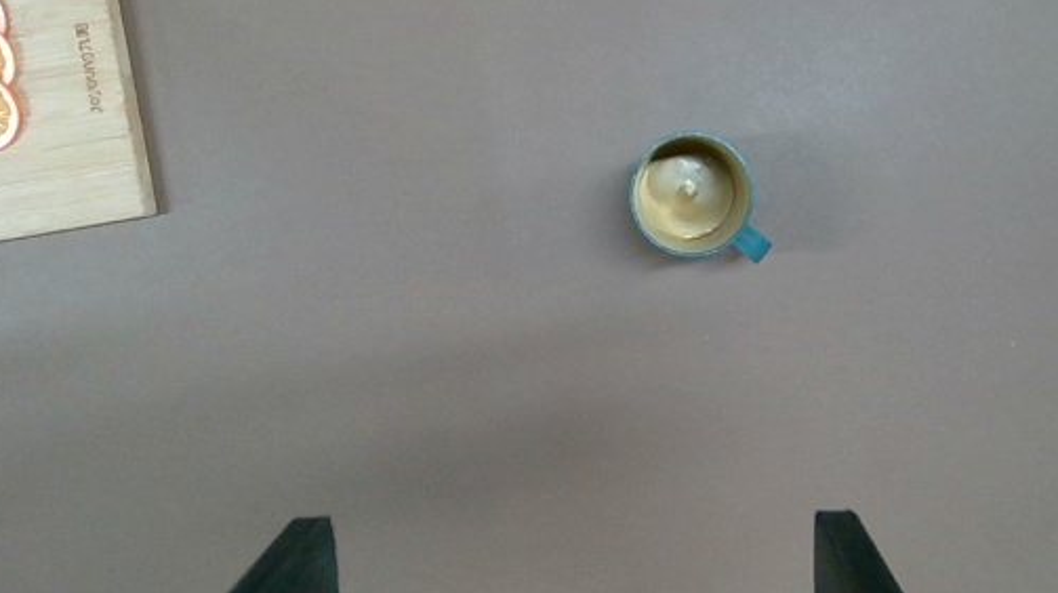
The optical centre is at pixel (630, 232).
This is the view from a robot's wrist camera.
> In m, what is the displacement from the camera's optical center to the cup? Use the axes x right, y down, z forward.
(0.049, -0.031, 0.636)
